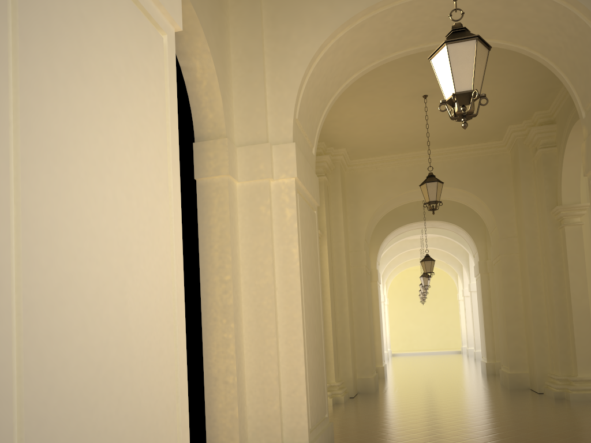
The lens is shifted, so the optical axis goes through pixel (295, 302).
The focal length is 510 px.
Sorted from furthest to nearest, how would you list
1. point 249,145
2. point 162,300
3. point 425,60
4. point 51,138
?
1. point 425,60
2. point 249,145
3. point 162,300
4. point 51,138

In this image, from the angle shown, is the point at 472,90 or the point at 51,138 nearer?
the point at 51,138

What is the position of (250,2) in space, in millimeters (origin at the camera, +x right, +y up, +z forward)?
(-558, 3693, 6228)

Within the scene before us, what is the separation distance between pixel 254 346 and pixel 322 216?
751 centimetres

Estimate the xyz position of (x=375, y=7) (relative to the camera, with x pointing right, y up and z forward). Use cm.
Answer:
(95, 351, 603)

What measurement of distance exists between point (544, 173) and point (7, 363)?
12489 millimetres

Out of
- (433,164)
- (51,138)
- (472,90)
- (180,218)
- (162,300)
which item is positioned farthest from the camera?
(433,164)

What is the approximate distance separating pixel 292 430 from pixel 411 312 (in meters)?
35.3

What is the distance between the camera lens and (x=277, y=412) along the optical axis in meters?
5.86

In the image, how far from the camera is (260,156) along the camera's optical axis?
19.8ft

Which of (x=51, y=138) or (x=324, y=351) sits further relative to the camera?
(x=324, y=351)

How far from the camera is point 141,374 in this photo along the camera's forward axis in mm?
2443

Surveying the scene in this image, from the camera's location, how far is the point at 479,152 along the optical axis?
44.9 ft

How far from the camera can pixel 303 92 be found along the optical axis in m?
6.31

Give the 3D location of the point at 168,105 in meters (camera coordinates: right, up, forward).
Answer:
(-0.74, 1.14, 2.93)

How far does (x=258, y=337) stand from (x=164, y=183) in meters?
3.35

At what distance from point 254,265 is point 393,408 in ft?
20.5

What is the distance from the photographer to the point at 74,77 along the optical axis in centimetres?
209

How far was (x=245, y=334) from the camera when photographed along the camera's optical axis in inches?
236

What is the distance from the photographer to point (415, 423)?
9.15 meters

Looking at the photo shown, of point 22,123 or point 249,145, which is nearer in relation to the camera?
point 22,123

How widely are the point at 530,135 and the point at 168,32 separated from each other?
11.2 m

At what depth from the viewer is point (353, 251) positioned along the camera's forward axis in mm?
14428
